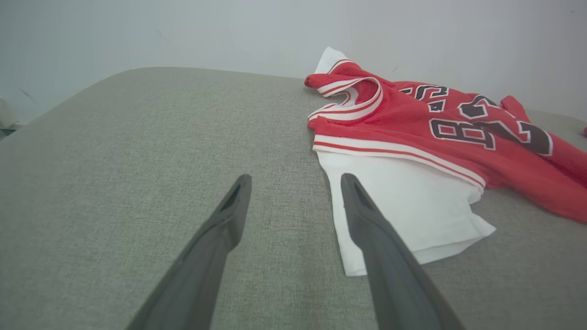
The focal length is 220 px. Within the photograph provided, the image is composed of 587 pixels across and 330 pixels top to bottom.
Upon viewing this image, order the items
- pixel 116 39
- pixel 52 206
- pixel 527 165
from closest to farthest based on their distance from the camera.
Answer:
pixel 52 206, pixel 527 165, pixel 116 39

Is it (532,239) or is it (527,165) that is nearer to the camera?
(532,239)

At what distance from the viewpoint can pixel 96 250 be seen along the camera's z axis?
14.2 centimetres

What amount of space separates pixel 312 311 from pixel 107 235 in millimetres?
150

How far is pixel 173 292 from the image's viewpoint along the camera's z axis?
5.8 centimetres

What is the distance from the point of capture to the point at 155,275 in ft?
0.449

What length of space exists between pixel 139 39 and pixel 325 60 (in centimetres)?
48.8

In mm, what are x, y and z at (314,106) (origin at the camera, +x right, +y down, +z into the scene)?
(28, -95, 299)

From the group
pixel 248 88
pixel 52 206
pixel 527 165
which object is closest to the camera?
pixel 52 206

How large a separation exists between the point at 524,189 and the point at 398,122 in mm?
135

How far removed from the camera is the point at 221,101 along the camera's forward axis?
290 millimetres

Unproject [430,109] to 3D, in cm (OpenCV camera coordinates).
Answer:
(16.0, -7.9, 25.6)

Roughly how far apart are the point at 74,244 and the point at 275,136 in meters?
0.184

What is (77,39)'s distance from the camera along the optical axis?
51.4cm

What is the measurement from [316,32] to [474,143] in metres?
0.445

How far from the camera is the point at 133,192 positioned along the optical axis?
0.572 ft

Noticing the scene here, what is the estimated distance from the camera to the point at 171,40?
20.67 inches

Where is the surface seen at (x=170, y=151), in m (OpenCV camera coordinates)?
(-0.119, -0.024, 0.210)

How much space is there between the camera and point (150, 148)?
21.1cm

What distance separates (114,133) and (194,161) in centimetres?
10.5

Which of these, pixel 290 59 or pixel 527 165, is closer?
pixel 527 165

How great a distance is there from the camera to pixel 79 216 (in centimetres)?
15.7

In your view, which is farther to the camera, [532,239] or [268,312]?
[532,239]
